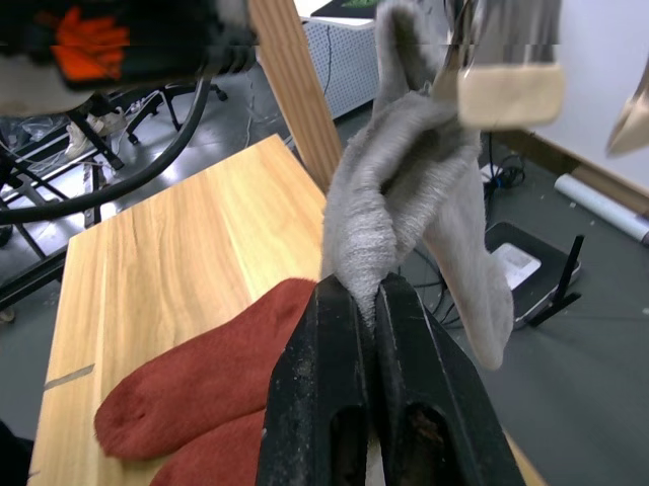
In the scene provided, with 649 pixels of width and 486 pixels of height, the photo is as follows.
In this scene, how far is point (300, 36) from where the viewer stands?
1.215 feet

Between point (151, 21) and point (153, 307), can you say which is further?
point (153, 307)

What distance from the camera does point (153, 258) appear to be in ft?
1.386

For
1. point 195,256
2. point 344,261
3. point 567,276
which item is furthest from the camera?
point 567,276

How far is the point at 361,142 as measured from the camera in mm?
109

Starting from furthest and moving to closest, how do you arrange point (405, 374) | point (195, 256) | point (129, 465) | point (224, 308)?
point (195, 256), point (224, 308), point (129, 465), point (405, 374)

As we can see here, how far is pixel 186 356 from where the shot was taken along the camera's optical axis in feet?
0.980

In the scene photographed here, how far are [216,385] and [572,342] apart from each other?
798mm

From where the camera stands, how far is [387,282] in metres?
0.080

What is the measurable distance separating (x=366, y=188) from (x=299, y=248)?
0.883 feet

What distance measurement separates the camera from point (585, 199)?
991 mm

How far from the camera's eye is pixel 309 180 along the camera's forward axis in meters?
0.433

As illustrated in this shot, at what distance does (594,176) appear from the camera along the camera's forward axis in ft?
3.308

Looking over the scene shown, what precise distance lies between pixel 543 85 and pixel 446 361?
53 mm

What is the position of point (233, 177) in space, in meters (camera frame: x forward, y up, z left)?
(0.489, 0.076, 0.112)

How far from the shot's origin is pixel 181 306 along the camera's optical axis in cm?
35.6

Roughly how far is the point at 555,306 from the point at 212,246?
2.329ft

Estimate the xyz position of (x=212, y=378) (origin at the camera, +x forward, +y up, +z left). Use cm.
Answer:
(28.0, -9.8, 7.9)

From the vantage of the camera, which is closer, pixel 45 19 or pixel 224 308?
pixel 45 19

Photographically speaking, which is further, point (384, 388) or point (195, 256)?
point (195, 256)

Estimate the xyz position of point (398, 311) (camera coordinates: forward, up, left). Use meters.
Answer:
(0.072, -0.013, -0.013)

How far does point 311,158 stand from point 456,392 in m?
0.411

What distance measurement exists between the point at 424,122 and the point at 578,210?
3.638 feet
